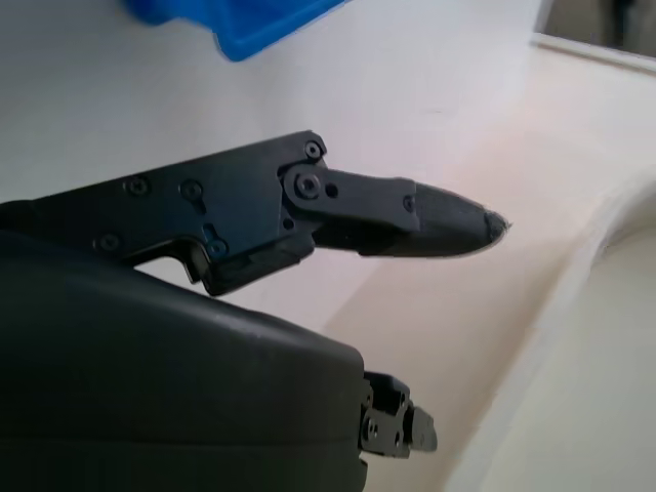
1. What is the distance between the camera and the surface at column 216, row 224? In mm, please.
Maybe 77 mm.
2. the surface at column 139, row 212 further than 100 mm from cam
no
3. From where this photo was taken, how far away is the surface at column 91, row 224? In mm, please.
Maybe 68 mm.
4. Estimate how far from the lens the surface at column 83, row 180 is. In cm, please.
About 22.3 cm from the camera.
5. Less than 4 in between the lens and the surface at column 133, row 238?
yes
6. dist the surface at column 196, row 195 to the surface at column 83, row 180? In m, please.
Looks like 0.188 m.
